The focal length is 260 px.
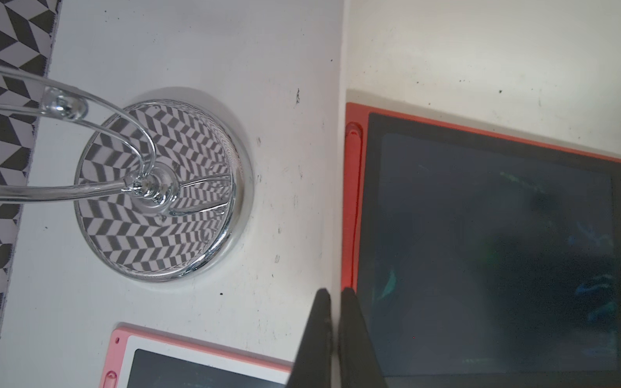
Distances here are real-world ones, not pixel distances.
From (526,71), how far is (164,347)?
0.340 m

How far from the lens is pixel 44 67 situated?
0.994 feet

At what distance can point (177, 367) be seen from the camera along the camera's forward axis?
22.8cm

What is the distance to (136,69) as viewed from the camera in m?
0.267

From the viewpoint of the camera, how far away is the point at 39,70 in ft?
0.981

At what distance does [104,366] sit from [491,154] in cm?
34.7

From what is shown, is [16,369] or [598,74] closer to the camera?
[598,74]

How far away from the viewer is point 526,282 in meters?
0.174

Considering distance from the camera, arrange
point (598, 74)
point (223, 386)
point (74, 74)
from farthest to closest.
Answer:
point (74, 74), point (223, 386), point (598, 74)

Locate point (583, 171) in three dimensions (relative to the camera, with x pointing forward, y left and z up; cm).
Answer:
(17.6, -18.5, 1.5)

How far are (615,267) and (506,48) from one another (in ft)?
0.523

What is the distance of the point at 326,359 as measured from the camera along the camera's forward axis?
0.217 ft

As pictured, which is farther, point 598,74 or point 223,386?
point 223,386

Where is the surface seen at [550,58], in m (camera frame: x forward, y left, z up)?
(0.160, -0.150, 0.080)

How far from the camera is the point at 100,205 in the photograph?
23.3cm

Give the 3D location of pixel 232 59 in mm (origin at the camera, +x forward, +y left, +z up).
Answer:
(258, 78, 127)

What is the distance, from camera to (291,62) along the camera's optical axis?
0.842ft

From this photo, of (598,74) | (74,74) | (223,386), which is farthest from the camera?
(74,74)

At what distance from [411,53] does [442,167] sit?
0.225 ft

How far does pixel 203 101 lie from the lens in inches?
9.78

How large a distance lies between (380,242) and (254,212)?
0.123 metres

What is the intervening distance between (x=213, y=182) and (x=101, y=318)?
0.163m
